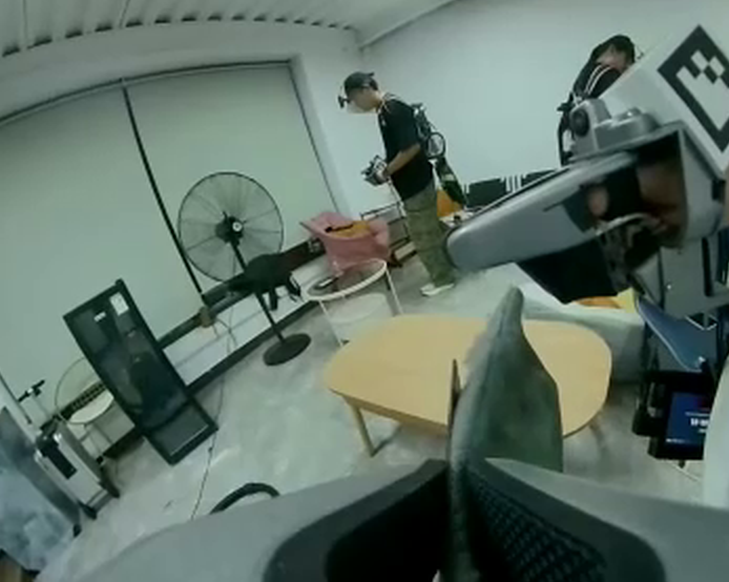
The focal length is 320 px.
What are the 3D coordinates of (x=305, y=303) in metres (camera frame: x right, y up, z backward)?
(-0.626, -0.131, -3.453)

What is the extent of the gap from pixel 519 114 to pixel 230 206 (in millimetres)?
2989

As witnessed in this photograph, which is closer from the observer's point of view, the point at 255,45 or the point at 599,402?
the point at 599,402

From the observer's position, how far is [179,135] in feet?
9.115

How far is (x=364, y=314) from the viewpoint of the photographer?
234.5 cm

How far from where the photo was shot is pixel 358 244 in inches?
123.16

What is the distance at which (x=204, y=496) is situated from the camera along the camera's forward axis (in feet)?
4.917

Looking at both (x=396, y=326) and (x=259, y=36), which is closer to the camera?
(x=396, y=326)

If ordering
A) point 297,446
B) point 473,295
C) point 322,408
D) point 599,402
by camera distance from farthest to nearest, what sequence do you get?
point 473,295 → point 322,408 → point 297,446 → point 599,402

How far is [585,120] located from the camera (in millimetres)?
154

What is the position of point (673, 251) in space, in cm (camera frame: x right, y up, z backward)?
(16.5, 2.5, -12.0)

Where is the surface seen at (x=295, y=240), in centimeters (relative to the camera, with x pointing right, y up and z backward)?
(-78.4, 56.2, -364.6)

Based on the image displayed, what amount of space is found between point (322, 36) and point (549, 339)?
427.8cm

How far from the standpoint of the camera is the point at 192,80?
277.3 cm

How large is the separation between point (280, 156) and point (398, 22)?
2.131 m

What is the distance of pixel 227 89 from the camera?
9.901 feet

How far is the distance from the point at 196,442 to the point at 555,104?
426.1 centimetres

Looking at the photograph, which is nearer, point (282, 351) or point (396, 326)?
point (396, 326)

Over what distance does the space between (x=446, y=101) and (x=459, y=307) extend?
8.726 ft

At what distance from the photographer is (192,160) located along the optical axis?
9.447 ft

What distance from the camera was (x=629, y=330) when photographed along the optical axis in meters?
0.888

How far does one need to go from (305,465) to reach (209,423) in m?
0.921

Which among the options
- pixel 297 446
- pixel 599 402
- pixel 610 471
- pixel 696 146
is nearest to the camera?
pixel 696 146
